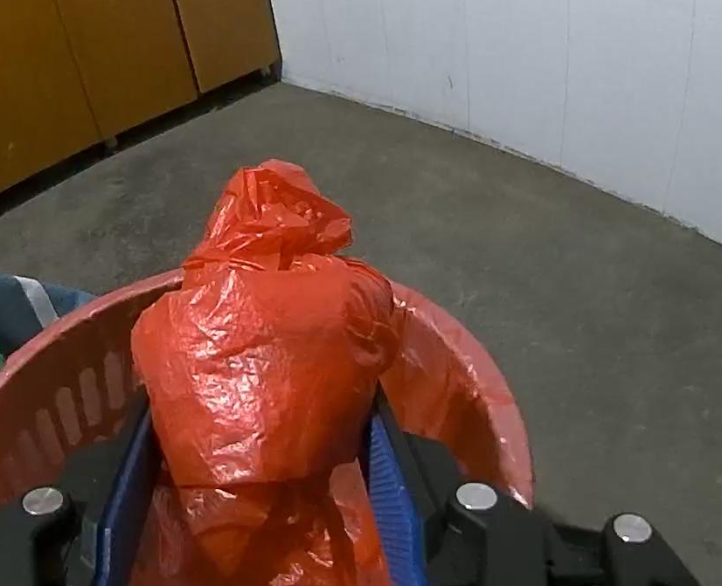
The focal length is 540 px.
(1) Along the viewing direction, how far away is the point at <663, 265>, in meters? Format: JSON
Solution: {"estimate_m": 0.986}
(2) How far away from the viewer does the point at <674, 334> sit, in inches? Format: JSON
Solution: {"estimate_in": 33.7}
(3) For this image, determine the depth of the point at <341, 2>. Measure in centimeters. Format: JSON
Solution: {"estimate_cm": 146.7}
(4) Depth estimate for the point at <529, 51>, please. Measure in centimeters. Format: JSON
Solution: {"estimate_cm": 114.0}
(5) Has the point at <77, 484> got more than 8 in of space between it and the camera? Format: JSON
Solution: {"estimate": false}
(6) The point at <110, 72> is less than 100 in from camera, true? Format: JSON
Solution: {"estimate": true}
